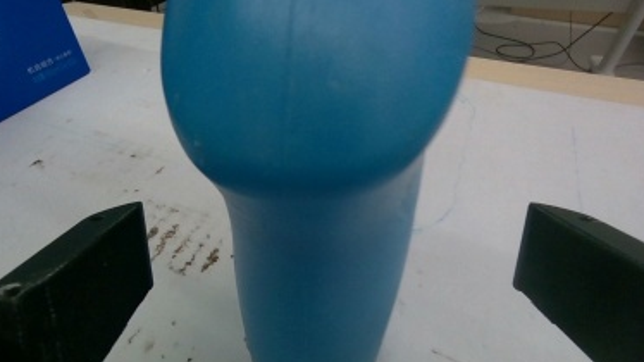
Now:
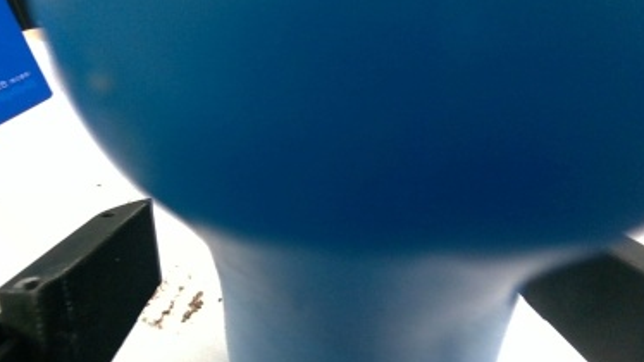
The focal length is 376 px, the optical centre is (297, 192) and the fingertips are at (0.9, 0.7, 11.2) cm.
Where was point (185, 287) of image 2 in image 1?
[204, 244]
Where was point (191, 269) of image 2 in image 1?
[210, 230]
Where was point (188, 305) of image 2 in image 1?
[206, 259]
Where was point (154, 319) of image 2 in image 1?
[179, 268]
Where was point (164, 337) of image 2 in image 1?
[188, 283]
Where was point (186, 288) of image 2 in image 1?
[205, 245]
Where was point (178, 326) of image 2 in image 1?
[198, 274]
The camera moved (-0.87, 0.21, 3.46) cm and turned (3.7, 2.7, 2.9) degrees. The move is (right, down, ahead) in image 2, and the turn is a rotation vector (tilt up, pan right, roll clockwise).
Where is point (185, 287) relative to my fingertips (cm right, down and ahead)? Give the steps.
In image 1: (204, 244)
Lens distortion: small
Without the rotation = (204, 244) rotated by (-3.7, -2.7, -2.9) degrees = (187, 275)
Shift in y = 275 - 287 = -12 px
Pixels from centre = 275 - 192 = 83 px
Depth = (focal length × move down - pixels from centre × move ahead) / shift = (376 × 0.21 - 83 × 3.46) / (-12) = (78.96 - 287.18) / (-12) = -208.22 / (-12) = 17.4 cm
Right of the camera = (x - centre x) × depth / focal length = (185 - 297) × 17.4 / 376 = -5.2 cm
Down from the camera = (y - centre y) × depth / focal length = (287 - 192) × 17.4 / 376 = 4.4 cm
Offset = (right, down, depth) - fingertips = (-5.2, 4.4, 17.4) - (0.9, 0.7, 11.2) = (-6.1, 3.7, 6.2) cm
If I closed now, would that point be between the fingertips? no
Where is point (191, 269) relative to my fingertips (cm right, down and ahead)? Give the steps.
In image 1: (210, 230)
Lens distortion: small
Without the rotation = (210, 230) rotated by (-3.7, -2.7, -2.9) degrees = (193, 260)
Shift in y = 260 - 269 = -9 px, too small to triangulate
Estimated depth ≈ 18.9 cm
Right of the camera = (x - centre x) × depth / focal length = (191 - 297) × 18.9 / 376 = -5.3 cm
Down from the camera = (y - centre y) × depth / focal length = (269 - 192) × 18.9 / 376 = 3.9 cm
Offset = (right, down, depth) - fingertips = (-5.3, 3.9, 18.9) - (0.9, 0.7, 11.2) = (-6.2, 3.2, 7.7) cm
If I closed now, would that point be between the fingertips? no
